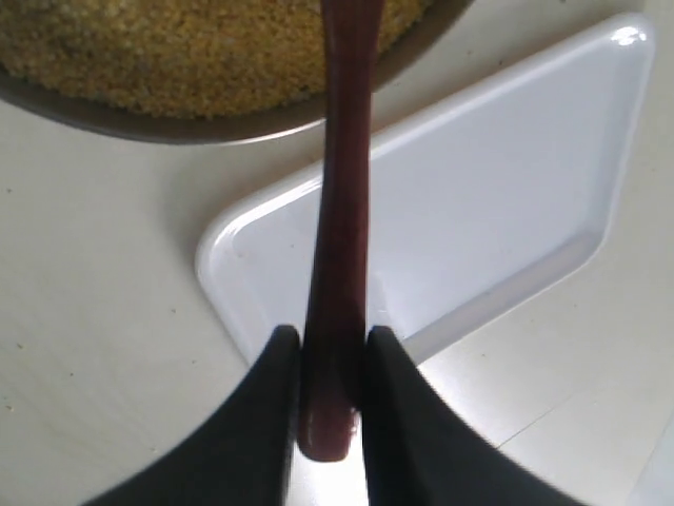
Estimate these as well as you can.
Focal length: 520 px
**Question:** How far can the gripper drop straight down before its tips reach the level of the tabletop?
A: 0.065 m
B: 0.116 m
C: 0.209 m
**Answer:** B

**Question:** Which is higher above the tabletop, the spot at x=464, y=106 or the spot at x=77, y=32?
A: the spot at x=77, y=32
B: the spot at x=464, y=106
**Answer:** A

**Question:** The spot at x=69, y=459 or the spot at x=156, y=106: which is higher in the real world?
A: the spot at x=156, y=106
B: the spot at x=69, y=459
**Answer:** A

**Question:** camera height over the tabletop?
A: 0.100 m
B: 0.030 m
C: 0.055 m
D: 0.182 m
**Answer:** D

